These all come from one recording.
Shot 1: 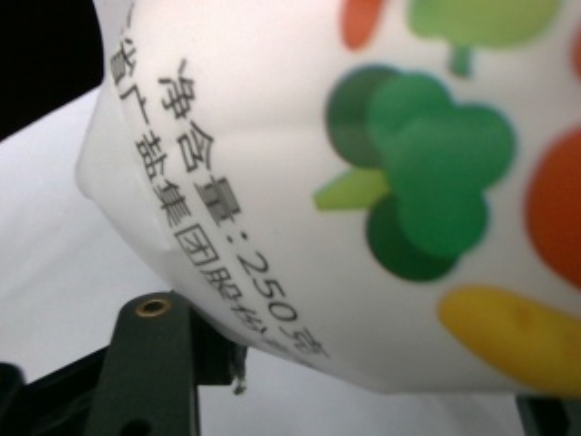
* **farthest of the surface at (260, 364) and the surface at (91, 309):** surface at (91, 309)
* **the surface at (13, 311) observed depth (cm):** 20
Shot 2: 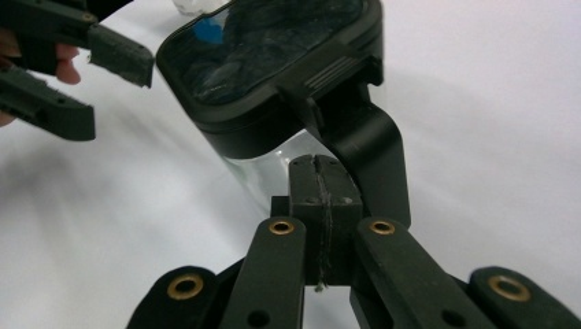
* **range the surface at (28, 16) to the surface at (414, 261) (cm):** 24
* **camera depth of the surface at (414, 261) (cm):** 6
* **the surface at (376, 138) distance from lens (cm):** 8
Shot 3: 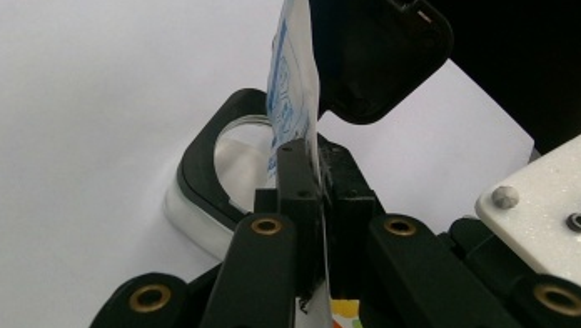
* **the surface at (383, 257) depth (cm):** 7
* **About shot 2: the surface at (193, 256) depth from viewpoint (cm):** 16
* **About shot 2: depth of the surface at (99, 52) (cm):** 18
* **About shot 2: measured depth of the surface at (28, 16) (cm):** 18
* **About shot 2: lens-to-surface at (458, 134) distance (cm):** 16
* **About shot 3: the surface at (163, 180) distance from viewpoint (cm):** 24
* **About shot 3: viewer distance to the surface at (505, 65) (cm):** 73
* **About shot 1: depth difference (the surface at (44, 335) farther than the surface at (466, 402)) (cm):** 7
